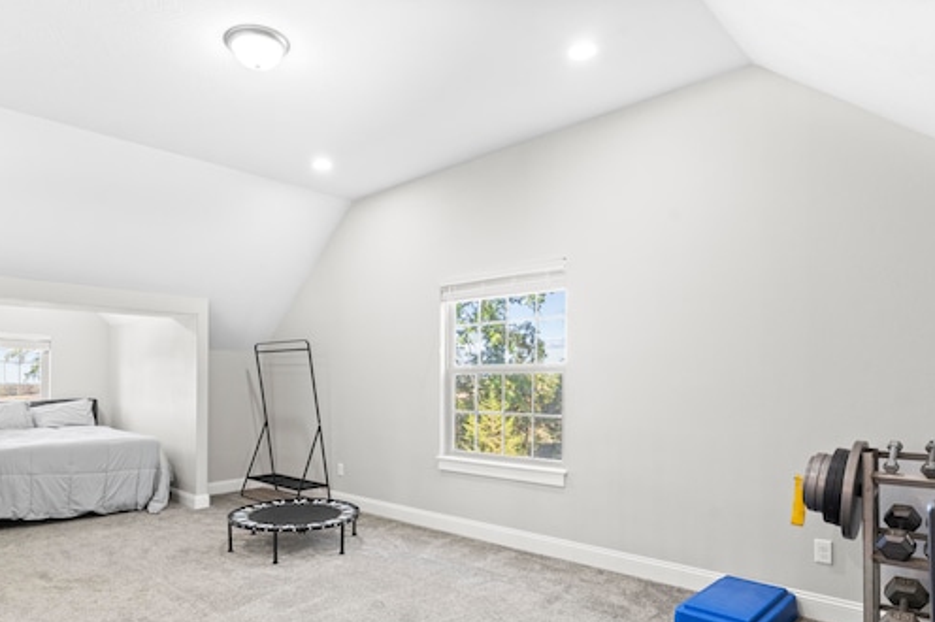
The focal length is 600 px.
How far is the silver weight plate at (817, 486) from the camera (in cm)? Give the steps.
Opposite edges: (820, 452), (809, 510)
Real size ≈ 26.6 cm
Size in pixels = √((820 − 809)² + (510 − 452)²) = 59 px
Depth = focal length × real size ÷ size in pixels = 600 × 26.6 ÷ 59 = 270.5 cm
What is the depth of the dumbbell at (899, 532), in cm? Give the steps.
Opposite edges: (907, 504), (893, 560)
Real size ≈ 24.9 cm
Size in pixels = √((907 − 893)² + (560 − 504)²) = 58 px
Depth = focal length × real size ÷ size in pixels = 600 × 24.9 ÷ 58 = 257.6 cm
